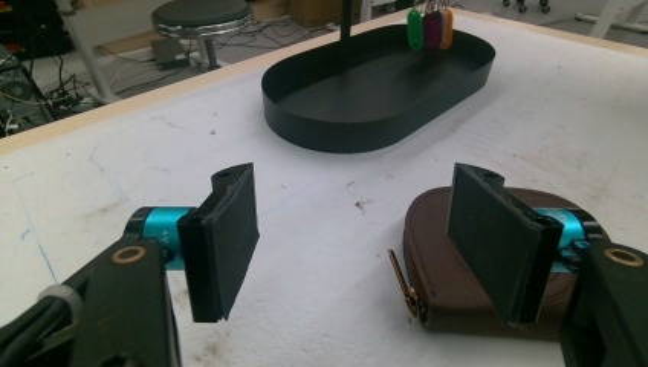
What depth would a depth sensor at the camera report for the spot at pixel [266, 268]? A rough figure will do. Tell me briefly.

8 inches from the camera.

Based on this photo, what's the distance between the spot at pixel [578, 233] and the spot at pixel [547, 323]? A rough figure will do. Tell me briefly.

~4 inches

The spot at pixel [547, 323] and the spot at pixel [427, 170]: which of them is farther from the lens? Tell me briefly.

The spot at pixel [427, 170] is deeper.

Please verify whether the lens is less than 3.2 inches from the spot at pixel [384, 292].

nope

